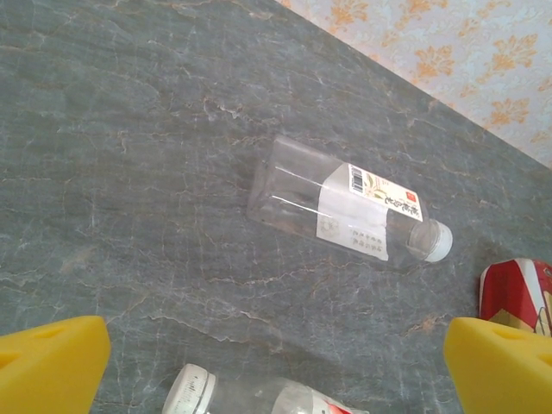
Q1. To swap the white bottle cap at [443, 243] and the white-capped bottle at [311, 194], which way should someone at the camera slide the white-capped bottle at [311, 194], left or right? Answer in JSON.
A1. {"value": "right"}

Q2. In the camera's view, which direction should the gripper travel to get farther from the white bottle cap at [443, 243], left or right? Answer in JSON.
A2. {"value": "left"}

